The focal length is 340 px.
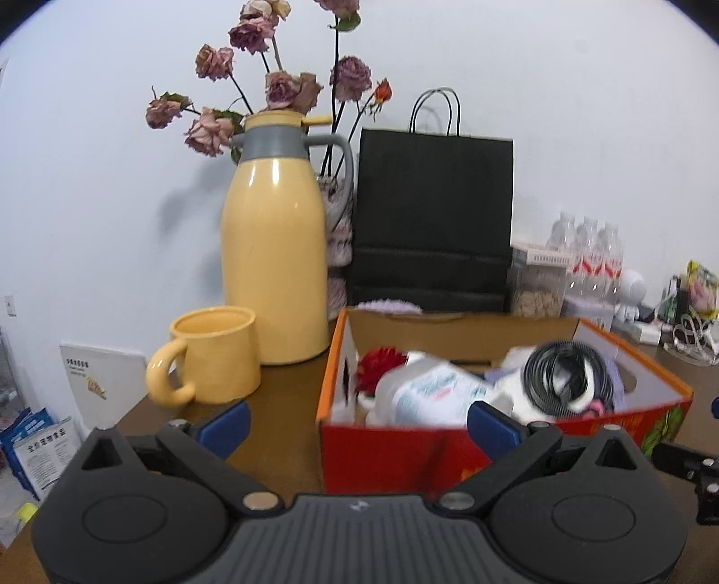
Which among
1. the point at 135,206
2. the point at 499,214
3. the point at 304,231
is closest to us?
the point at 304,231

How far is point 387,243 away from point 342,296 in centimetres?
11.9

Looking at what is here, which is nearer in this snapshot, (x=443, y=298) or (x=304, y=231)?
(x=304, y=231)

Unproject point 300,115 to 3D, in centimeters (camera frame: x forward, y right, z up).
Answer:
(34.8, -7.4, 25.7)

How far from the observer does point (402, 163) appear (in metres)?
0.478

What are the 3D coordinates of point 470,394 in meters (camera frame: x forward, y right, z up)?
(0.214, 0.074, -0.047)

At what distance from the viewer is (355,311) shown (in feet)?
1.273

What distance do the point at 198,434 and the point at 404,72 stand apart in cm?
67.6

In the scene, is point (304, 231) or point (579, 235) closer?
point (304, 231)

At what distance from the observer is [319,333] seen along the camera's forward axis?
42.5 cm

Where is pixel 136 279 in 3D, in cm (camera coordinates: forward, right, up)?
(67.6, -54.5, 10.9)

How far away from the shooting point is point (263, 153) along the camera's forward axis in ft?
1.127

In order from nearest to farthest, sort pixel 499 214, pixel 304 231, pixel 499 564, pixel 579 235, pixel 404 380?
pixel 499 564 → pixel 404 380 → pixel 304 231 → pixel 499 214 → pixel 579 235

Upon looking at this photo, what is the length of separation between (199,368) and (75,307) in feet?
2.660

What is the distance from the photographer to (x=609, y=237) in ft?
1.790

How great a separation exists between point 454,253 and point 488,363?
19.3 centimetres

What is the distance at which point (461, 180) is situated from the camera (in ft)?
1.553

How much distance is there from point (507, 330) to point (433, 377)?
0.205 metres

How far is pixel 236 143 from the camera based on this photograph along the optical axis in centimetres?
36.4

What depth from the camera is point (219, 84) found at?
522mm

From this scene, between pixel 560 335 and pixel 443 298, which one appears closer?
pixel 560 335

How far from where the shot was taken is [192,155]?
1.897 feet

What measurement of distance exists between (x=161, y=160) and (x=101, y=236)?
269mm
